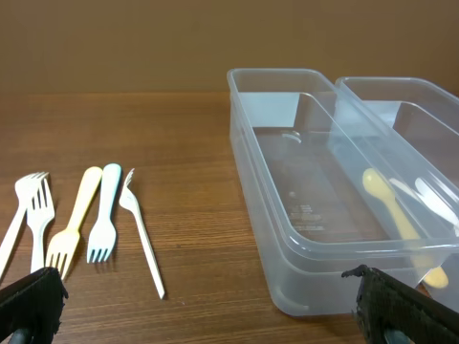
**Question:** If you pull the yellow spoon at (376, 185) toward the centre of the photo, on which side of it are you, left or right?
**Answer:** left

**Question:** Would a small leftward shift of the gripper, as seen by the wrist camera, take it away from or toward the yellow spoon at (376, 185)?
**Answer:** away from

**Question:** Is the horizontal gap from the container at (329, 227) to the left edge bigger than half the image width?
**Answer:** yes

